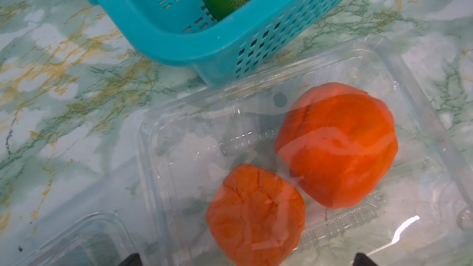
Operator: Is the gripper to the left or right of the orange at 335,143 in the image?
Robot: left
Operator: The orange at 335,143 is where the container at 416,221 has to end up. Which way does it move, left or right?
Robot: left
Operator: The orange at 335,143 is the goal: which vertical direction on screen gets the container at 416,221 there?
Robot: up
